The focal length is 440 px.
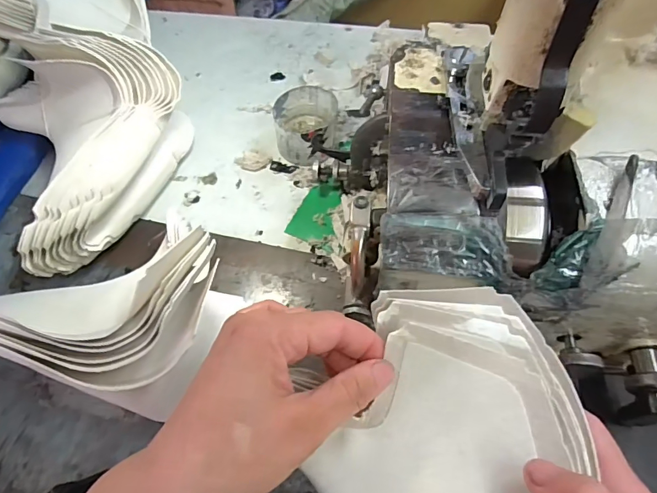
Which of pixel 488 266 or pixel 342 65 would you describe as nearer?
pixel 488 266

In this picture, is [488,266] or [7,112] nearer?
[488,266]

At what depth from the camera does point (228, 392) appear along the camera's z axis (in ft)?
0.588

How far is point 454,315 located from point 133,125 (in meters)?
0.319

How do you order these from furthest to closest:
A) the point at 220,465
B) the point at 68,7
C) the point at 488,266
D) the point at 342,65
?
1. the point at 342,65
2. the point at 68,7
3. the point at 488,266
4. the point at 220,465

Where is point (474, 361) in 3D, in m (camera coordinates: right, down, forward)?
(0.074, 0.058, 0.222)

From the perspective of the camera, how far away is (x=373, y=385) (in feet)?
0.688

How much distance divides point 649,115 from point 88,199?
0.447 metres

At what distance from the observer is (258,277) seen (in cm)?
41.7

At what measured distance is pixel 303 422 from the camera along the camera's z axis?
0.183 meters

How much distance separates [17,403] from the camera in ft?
1.177

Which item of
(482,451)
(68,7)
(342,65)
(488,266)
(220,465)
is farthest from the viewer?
(342,65)

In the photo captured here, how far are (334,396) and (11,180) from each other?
1.451 ft

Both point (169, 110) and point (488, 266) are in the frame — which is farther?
point (169, 110)

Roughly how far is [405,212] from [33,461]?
343 millimetres

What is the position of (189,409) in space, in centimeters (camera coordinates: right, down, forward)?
(-5.8, 6.8, 18.1)

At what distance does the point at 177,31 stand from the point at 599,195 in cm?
57.3

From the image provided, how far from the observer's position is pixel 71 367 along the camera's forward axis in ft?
0.917

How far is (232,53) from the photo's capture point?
1.931 ft

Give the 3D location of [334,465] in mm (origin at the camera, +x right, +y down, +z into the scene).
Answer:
(3, 111, 222)

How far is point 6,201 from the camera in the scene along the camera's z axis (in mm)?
445

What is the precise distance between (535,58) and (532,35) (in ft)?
0.036

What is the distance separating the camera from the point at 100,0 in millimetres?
486
